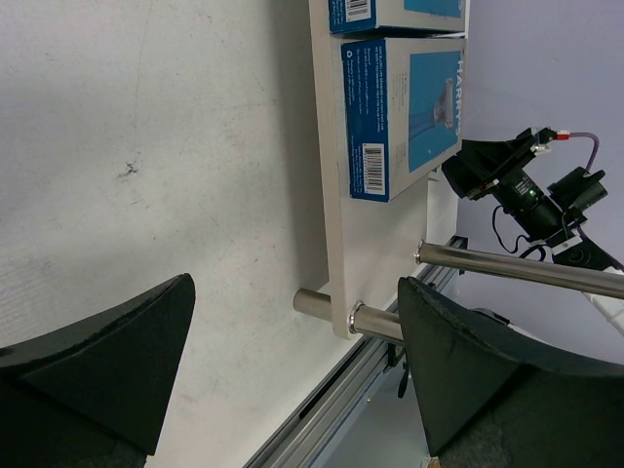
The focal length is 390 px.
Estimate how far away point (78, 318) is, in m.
0.211
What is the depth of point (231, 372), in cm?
32.2
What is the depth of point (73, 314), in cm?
20.9
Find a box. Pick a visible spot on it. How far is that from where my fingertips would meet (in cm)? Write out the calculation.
Where the fingertips would meet: pixel (297, 282), depth ≈ 14.9 cm
Box: pixel (404, 83), depth ≈ 27.9 cm
Ahead = object depth − fingertip depth = 27.9 − 14.9 = 13.0 cm
Right of the fingertips ≈ 7.4 cm
Down from the fingertips ≈ -13.1 cm
Total distance = √(ahead² + right² + down²) = √(13.0² + 7.4² + (-13.1)²) = 19.9 cm
